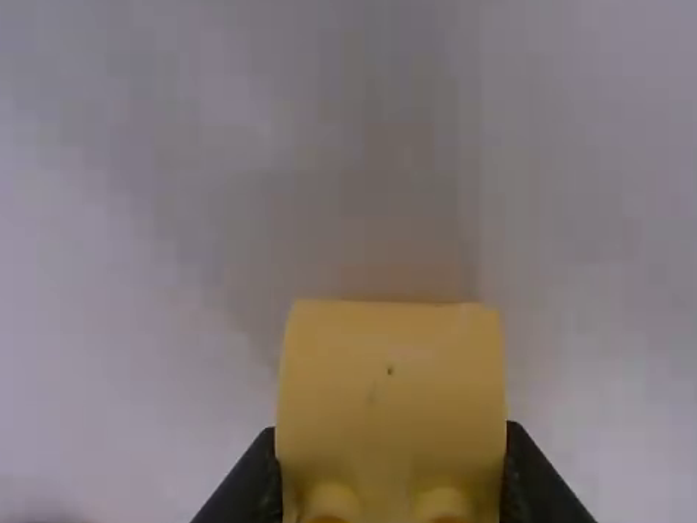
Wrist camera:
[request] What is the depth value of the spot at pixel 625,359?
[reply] Maybe 3.9 in.
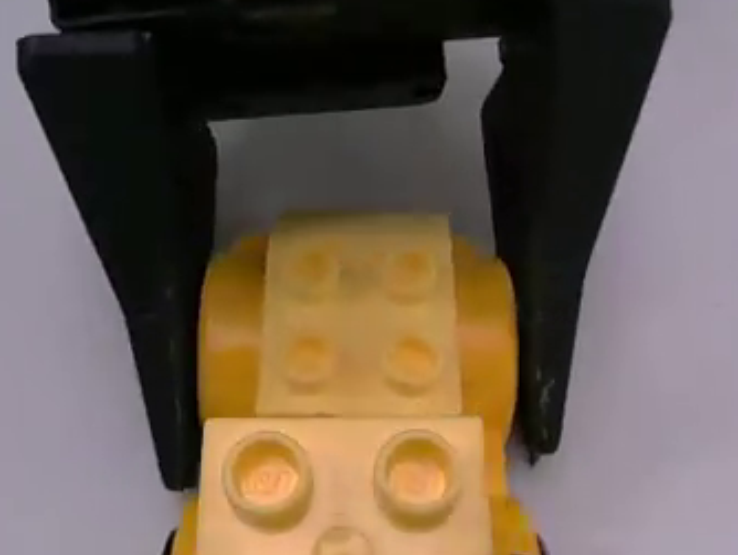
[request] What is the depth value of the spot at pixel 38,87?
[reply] Maybe 5.0 in.
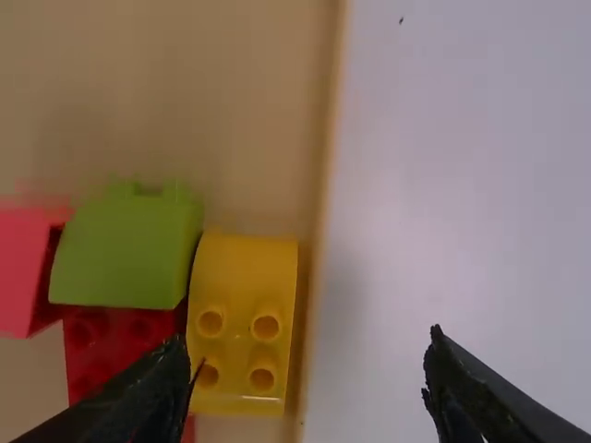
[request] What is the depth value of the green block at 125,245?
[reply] Maybe 3.8 in.
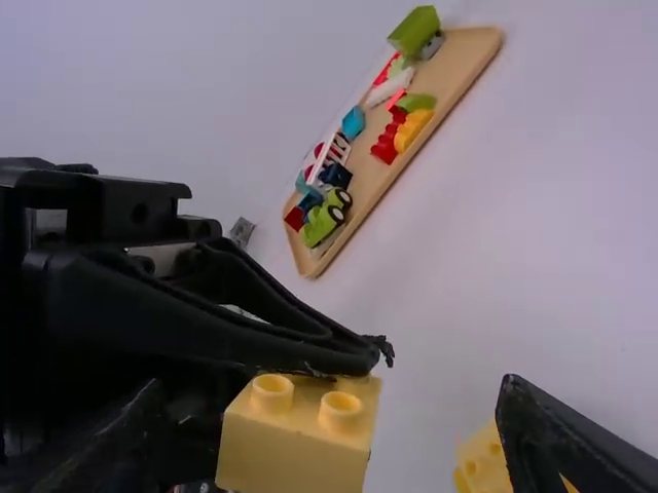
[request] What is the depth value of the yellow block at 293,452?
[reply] Maybe 3.4 in.
